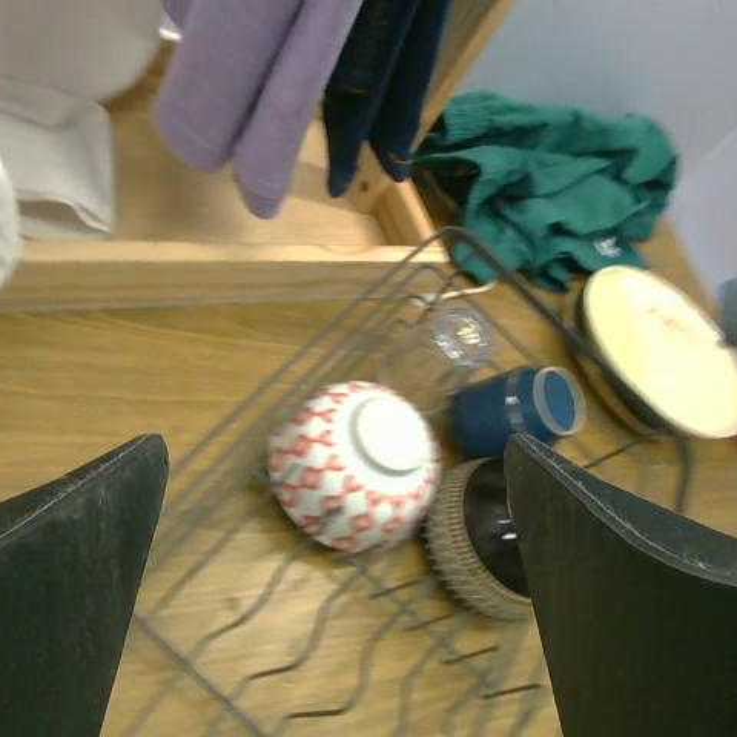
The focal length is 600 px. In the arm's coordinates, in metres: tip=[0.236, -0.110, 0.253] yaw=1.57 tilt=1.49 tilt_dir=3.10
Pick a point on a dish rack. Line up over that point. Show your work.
Dish rack: pixel (269, 633)
Spot straight below the gripper: (149, 632)
Gap right in the image ≈ 0.068 m
Gap up in the image ≈ 0.006 m
Image right, in the arm's axes = (cos(yaw), sin(yaw)) = (cos(1.57), sin(1.57)) = (0.001, 1.000)
Image up, in the arm's axes = (-sin(yaw), cos(yaw)) = (-1.000, 0.001)
Move = gap right * image right + gap up * image up = 0.068 * (0.001, 1.000) + 0.006 * (-1.000, 0.001) = (-0.006, 0.068) m
New position = tip + move = (0.236, -0.110) + (-0.006, 0.068) = (0.230, -0.042) m
Length of the move = sqrt((-0.006)^2 + 0.068^2) = 0.068 m
Lined up before the move (within 0.02 m)? 0.068 >= 0.02, so no
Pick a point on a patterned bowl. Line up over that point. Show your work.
Patterned bowl: pixel (353, 464)
Spot straight below the gripper: (149, 632)
Gap right in the image ≈ 0.086 m
Gap up in the image ≈ 0.088 m
Image right, in the arm's axes = (cos(yaw), sin(yaw)) = (cos(1.57), sin(1.57)) = (0.001, 1.000)
Image up, in the arm's axes = (-sin(yaw), cos(yaw)) = (-1.000, 0.001)
Move = gap right * image right + gap up * image up = 0.086 * (0.001, 1.000) + 0.088 * (-1.000, 0.001) = (-0.088, 0.086) m
New position = tip + move = (0.236, -0.110) + (-0.088, 0.086) = (0.148, -0.024) m
Length of the move = sqrt((-0.088)^2 + 0.086^2) = 0.123 m
Lined up before the move (within 0.02 m)? 0.123 >= 0.02, so no
